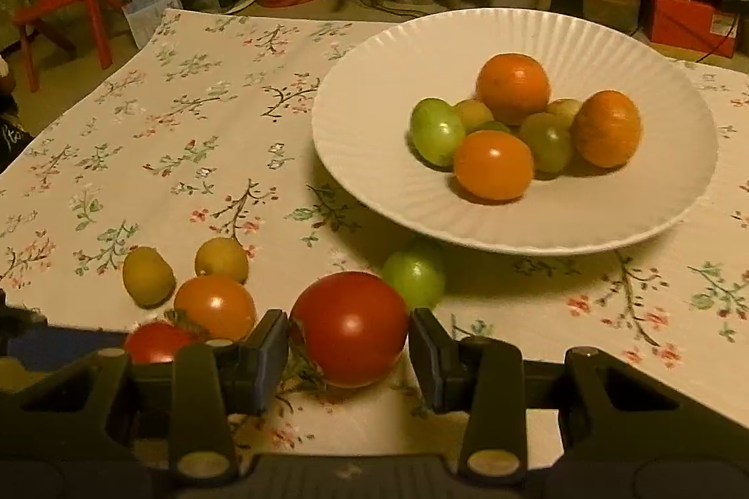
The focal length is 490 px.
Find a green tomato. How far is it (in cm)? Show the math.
Location: (437, 132)
Endpoints: (421, 157), (448, 104)
Apparent span = √((448 - 421)² + (157 - 104)²) = 59 px
Actual span ≈ 2.9 cm
Distance from the camera = focal length · actual span / apparent span = 490 · 2.9 / 59 = 24.1 cm
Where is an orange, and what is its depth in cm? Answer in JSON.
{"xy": [607, 126], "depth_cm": 20.3}
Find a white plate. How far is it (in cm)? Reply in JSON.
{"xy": [364, 102], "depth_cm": 26.3}
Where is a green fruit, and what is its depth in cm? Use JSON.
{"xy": [544, 132], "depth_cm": 22.6}
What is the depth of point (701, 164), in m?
0.18
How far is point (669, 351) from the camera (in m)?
0.16
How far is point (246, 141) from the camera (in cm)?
30.8
